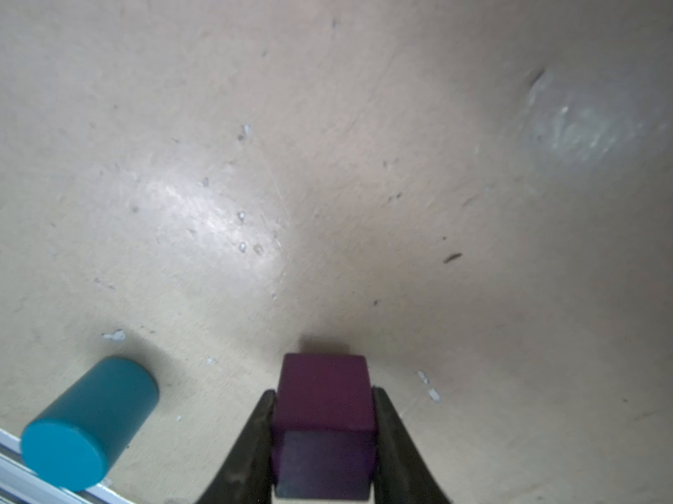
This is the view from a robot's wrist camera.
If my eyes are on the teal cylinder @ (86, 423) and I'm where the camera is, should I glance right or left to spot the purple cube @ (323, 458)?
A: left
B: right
B
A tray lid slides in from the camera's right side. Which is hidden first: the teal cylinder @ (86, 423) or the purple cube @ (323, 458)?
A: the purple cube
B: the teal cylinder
A
